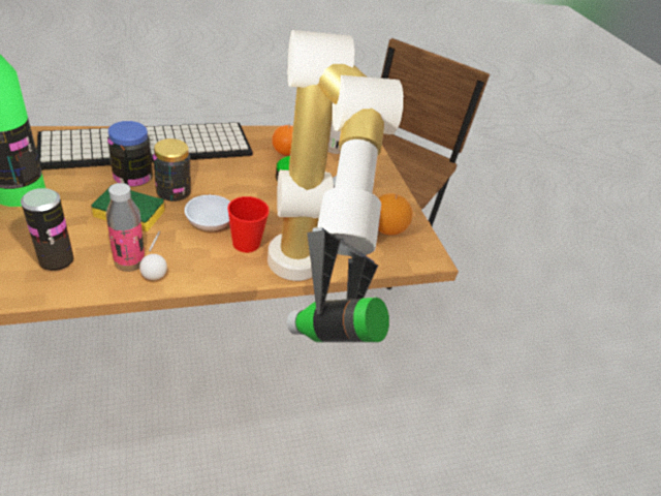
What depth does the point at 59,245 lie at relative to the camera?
839 millimetres

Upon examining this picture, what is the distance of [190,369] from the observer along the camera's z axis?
6.045 ft

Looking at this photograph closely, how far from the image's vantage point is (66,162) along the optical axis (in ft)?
3.49

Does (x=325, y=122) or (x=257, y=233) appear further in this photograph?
(x=257, y=233)

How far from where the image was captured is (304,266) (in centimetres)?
91.6

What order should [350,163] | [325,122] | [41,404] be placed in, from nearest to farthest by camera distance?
[350,163]
[325,122]
[41,404]

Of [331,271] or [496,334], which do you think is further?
[496,334]

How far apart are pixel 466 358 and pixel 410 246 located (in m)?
1.16

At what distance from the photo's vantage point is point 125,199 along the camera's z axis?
810mm

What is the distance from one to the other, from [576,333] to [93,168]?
1.99 m

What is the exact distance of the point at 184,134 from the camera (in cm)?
119.6

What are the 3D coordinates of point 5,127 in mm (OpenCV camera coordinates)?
(-530, -197, 870)

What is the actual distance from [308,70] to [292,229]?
10.61 inches

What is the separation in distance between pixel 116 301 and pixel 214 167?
409mm

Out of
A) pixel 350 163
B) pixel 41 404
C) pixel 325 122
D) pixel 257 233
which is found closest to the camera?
pixel 350 163

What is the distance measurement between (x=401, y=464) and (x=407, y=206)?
40.40 inches

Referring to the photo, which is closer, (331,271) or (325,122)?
(331,271)

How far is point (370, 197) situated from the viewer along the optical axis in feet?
2.14

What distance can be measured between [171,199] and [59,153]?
26.2cm

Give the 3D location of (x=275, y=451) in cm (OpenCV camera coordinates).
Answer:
(-17.3, 63.7, 167.2)

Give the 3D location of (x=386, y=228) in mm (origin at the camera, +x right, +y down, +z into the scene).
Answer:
(109, -37, 1029)

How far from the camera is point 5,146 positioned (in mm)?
888

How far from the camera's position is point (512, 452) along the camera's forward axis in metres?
1.79
